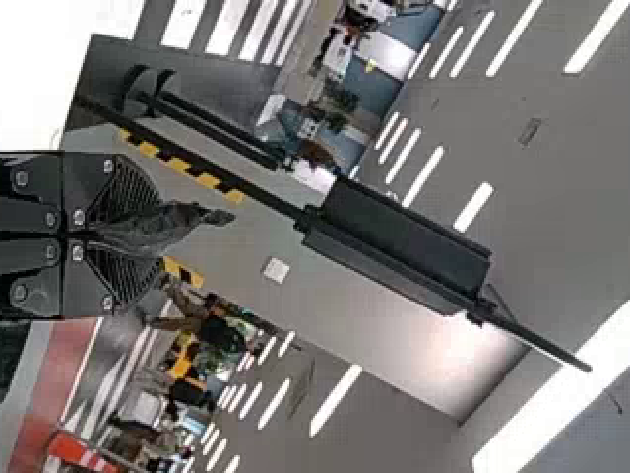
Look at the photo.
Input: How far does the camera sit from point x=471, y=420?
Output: 2.67 metres
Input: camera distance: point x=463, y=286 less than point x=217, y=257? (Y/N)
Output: Y
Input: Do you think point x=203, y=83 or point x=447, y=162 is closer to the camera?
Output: point x=203, y=83
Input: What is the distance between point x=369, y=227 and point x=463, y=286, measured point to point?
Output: 0.45 metres
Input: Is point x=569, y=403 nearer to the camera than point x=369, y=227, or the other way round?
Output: point x=369, y=227
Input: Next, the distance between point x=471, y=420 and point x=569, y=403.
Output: 0.72 metres
